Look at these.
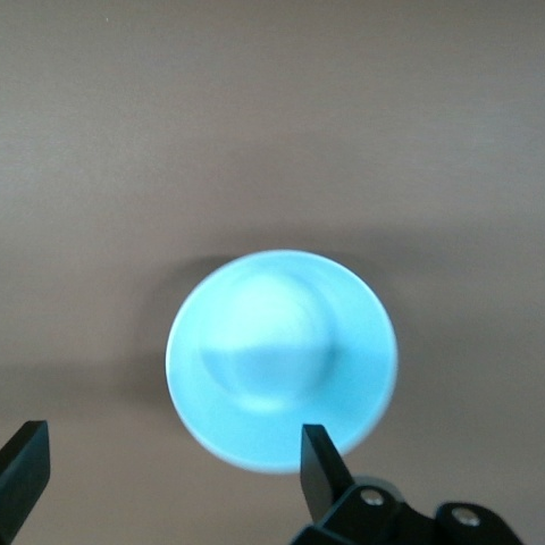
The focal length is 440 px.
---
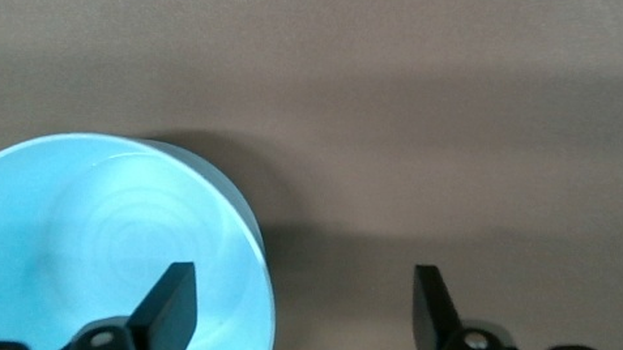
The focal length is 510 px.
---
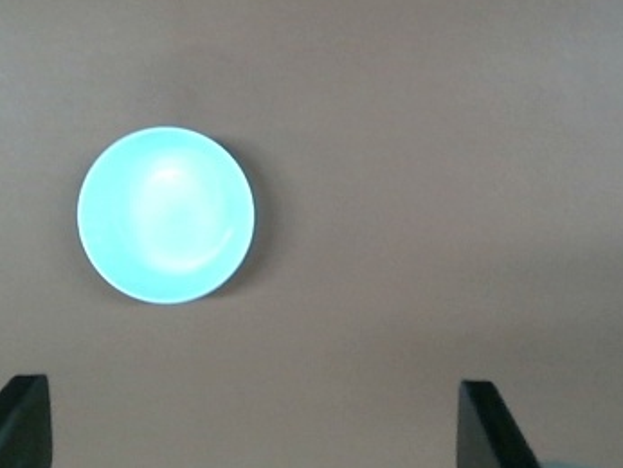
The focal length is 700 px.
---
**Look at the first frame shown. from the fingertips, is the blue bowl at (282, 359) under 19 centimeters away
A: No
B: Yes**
B

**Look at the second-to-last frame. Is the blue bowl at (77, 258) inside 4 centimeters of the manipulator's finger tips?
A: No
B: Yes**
A

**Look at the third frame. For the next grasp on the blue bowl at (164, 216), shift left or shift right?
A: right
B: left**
B

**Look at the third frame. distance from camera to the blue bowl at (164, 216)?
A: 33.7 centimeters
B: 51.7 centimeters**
B

